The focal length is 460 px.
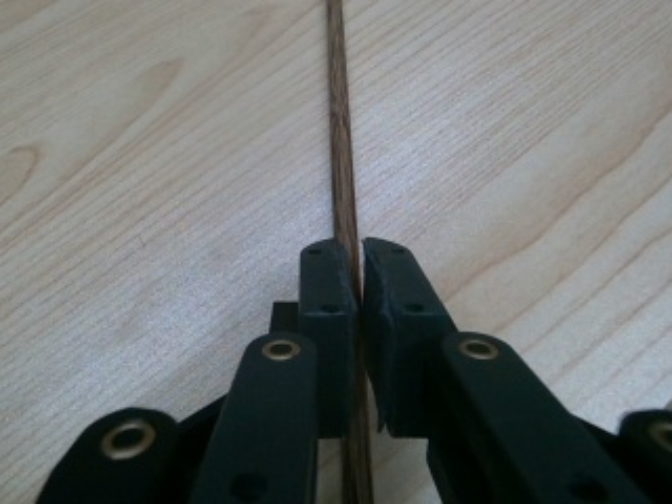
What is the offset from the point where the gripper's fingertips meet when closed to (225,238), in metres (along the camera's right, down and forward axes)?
(-0.031, -0.011, 0.005)

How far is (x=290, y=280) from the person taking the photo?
11.5 centimetres

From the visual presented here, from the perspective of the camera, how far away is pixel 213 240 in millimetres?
119

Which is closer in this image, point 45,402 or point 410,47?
point 45,402

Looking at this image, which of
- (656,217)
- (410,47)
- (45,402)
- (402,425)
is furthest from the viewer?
(410,47)

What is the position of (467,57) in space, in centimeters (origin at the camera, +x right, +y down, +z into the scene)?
(4.1, -6.0, 14.4)

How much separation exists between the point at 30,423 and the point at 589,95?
174 mm

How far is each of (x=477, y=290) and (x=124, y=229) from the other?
0.306ft

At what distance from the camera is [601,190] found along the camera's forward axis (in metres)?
0.127

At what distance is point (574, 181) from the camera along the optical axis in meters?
0.128

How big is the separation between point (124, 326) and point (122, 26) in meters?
0.103

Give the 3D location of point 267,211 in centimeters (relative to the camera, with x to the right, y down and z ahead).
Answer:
(-1.9, -1.1, 12.2)

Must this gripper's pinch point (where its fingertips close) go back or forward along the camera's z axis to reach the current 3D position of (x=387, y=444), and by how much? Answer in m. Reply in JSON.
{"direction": "back", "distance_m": 0.027}

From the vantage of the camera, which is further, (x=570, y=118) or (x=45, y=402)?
(x=570, y=118)

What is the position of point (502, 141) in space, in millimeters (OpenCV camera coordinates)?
(47, -31, 133)

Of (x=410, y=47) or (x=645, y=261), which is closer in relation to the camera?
(x=645, y=261)

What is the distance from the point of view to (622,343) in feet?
0.366

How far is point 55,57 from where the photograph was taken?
14.1cm

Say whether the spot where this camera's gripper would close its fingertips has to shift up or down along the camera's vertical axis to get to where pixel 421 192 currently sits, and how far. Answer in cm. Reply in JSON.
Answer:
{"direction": "up", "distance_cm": 2.4}

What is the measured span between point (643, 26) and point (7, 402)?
0.691 feet

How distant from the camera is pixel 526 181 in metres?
0.128

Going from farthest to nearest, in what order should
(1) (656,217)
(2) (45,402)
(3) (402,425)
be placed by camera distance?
(1) (656,217) > (2) (45,402) > (3) (402,425)

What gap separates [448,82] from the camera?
140 mm

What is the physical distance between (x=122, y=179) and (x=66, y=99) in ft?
0.121

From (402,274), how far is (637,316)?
6.8 centimetres

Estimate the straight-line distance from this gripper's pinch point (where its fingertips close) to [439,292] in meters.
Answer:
0.023

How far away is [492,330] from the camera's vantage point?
11.2cm
